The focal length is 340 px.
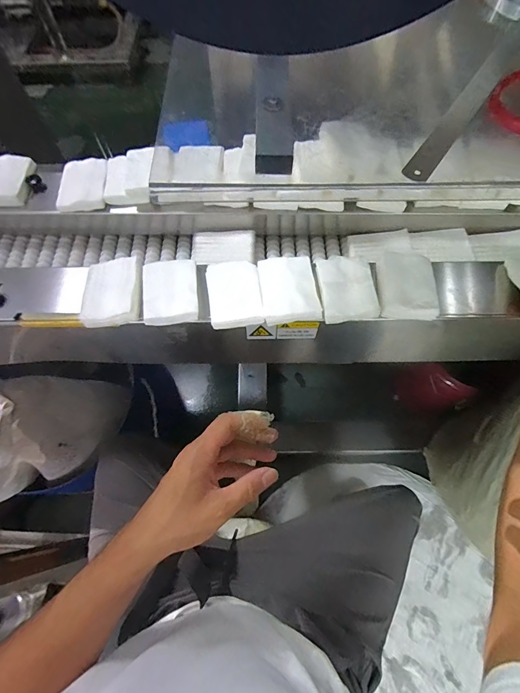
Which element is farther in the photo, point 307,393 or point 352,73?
point 307,393

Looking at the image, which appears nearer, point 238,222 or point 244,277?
point 244,277

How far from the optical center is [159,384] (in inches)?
52.30

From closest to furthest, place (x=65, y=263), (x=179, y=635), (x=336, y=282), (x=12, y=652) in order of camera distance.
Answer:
(x=12, y=652), (x=179, y=635), (x=336, y=282), (x=65, y=263)

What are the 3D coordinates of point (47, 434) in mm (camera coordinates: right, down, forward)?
(-462, 192, 734)

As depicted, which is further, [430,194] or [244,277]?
[430,194]

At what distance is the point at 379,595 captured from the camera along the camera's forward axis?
0.547 meters

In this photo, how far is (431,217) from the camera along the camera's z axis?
56.3 cm

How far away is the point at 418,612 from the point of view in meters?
1.058

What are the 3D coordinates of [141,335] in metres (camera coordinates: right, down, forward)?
(-0.360, -0.033, 1.029)

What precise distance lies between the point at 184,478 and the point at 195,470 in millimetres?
12

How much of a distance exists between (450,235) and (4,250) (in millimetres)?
761

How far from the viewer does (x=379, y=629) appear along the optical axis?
523mm

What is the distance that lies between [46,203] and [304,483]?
1118mm

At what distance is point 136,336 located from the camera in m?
1.008

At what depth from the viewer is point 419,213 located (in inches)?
21.86

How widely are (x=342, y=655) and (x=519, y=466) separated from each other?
34.7 centimetres

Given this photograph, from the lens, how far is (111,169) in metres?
0.549

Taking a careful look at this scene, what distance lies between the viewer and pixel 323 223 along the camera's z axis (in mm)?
626

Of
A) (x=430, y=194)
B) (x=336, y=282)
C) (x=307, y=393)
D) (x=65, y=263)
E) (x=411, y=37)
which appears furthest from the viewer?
(x=307, y=393)

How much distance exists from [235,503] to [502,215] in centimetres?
60.6

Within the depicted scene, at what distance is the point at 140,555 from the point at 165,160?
0.556 metres

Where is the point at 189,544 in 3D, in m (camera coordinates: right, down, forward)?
(-0.063, 0.176, 0.300)
